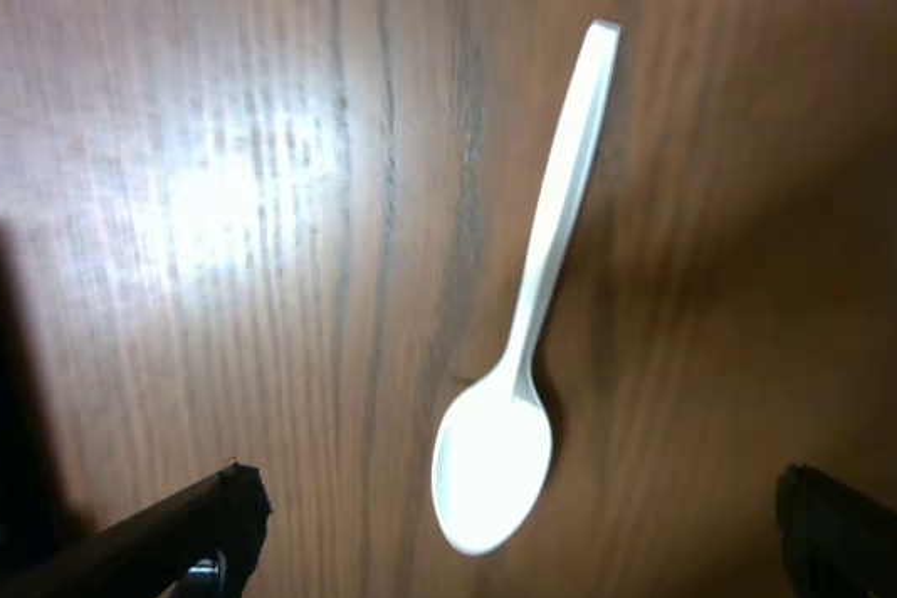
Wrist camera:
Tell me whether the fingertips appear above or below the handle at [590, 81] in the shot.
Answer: In the shot, the fingertips are below the handle at [590, 81].
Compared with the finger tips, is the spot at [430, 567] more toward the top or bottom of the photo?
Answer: The spot at [430, 567] is closer to the bottom edge than the finger tips.
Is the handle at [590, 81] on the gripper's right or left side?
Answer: Right, judging by the image.
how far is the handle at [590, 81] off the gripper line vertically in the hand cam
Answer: Around 0.06 meters up, I think.
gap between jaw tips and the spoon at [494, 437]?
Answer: Distance is 0.10 meters.
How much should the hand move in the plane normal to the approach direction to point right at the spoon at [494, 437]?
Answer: You'd move 0.01 meters left and 0.05 meters down.
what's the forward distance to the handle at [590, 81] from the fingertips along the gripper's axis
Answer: I'd say 0.10 meters.
